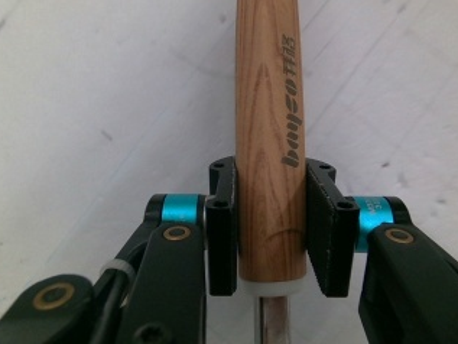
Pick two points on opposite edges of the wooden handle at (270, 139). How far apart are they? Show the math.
Real size ≈ 2.0 cm
Opposite edges: (236, 139), (304, 139)
Size in pixels = 304 − 236 = 68 px
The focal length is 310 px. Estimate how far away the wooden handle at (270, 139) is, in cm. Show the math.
Distance from the camera = focal length × real size ÷ size in pixels = 310 × 2.0 ÷ 68 = 9.1 cm
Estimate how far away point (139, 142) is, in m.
0.120
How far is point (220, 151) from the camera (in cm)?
11.9
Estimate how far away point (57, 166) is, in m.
0.120
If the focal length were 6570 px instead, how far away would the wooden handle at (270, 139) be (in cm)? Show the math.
Distance from the camera = focal length × real size ÷ size in pixels = 6570 × 2.0 ÷ 68 = 193.2 cm
